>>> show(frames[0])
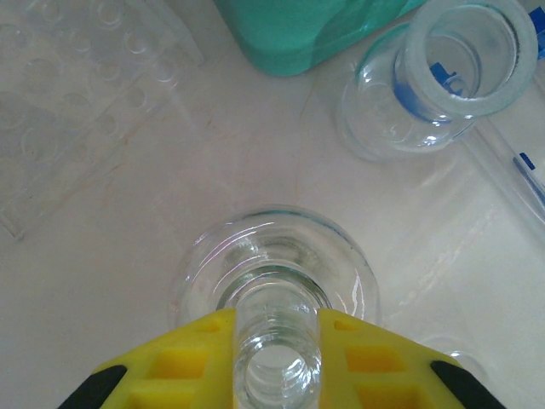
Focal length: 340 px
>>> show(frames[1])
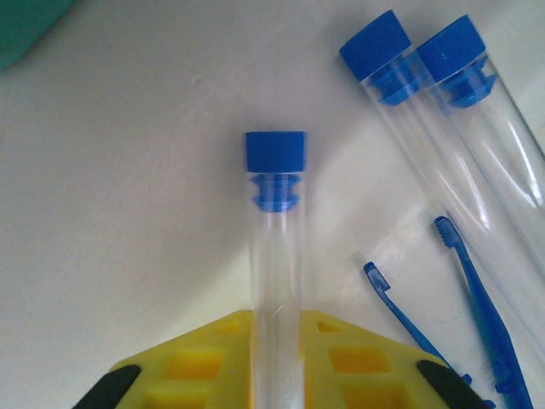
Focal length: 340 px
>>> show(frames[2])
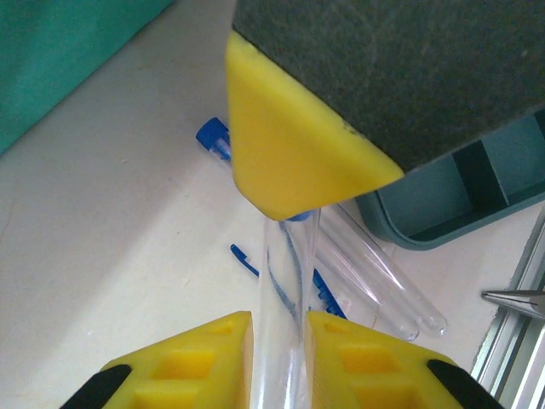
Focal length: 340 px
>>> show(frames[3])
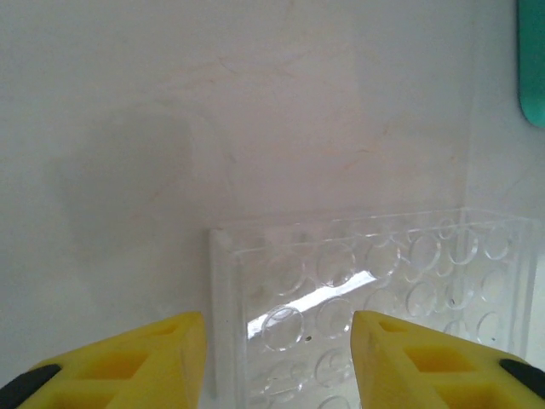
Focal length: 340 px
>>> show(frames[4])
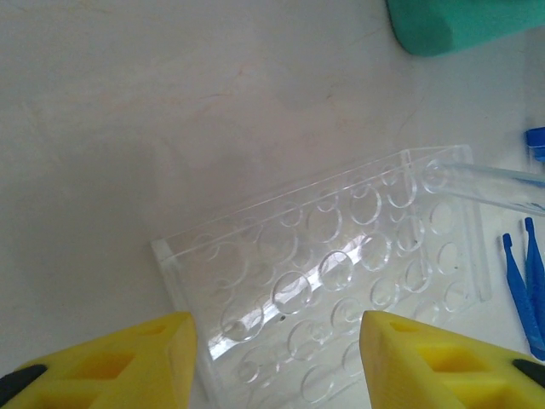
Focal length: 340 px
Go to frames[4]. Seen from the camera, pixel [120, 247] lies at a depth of 12.0 centimetres.
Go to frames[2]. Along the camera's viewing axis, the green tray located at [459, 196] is 20.5 centimetres out.
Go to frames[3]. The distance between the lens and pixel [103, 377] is 6.6 centimetres.
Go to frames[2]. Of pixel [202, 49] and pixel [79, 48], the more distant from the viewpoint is pixel [202, 49].
